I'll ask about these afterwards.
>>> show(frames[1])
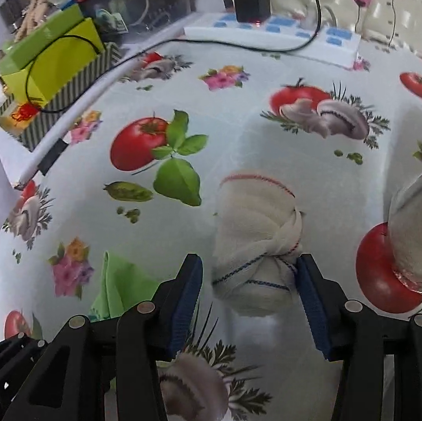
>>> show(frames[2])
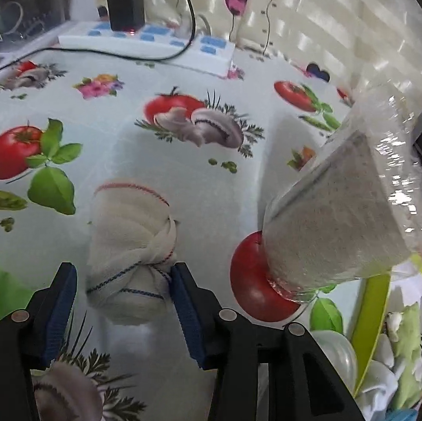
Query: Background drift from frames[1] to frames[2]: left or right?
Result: left
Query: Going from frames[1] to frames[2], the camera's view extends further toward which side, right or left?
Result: right
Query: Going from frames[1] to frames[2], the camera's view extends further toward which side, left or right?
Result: right
